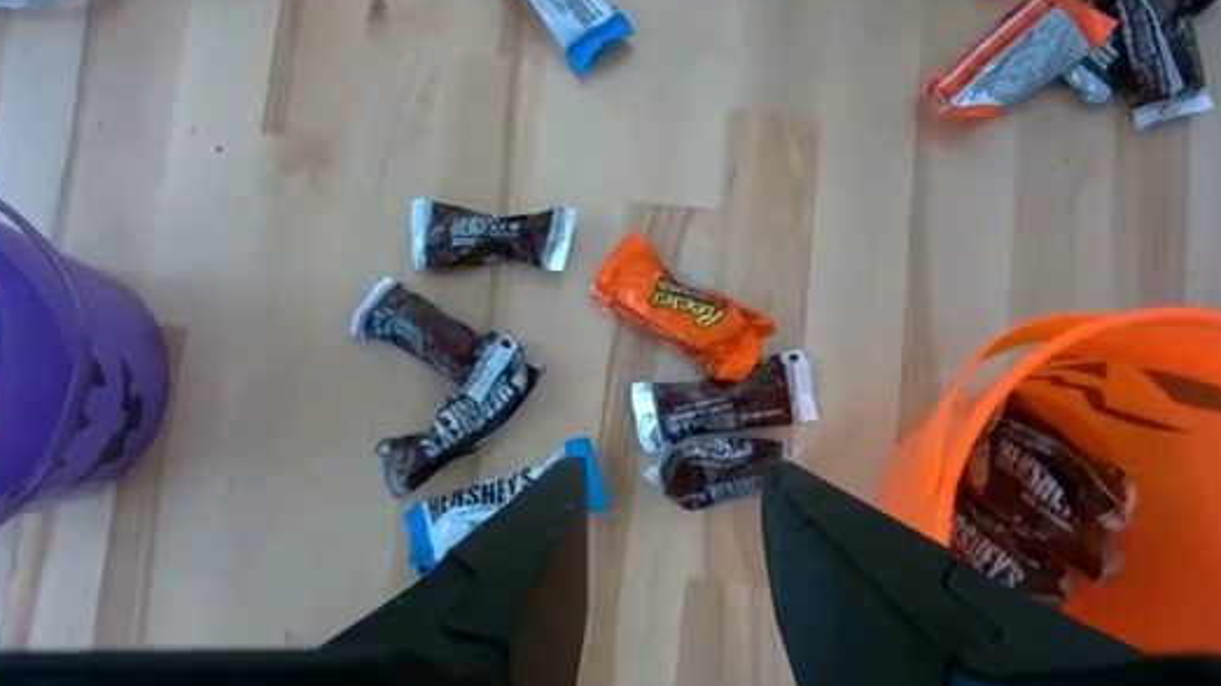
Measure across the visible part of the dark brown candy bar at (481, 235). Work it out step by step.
Physical size ≈ 7.3 cm
Edge pixels: (411, 234), (572, 237)
Apparent size = √((572 − 411)² + (237 − 234)²) = 161 px
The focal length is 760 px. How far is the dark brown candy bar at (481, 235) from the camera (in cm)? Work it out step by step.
Depth = focal length × physical size ÷ apparent size = 760 × 7.3 ÷ 161 = 34.5 cm
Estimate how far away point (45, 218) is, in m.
0.357
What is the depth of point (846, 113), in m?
0.348
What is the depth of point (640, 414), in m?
0.330
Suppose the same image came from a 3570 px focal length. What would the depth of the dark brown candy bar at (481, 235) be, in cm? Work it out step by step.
Depth = focal length × physical size ÷ apparent size = 3570 × 7.3 ÷ 161 = 161.9 cm
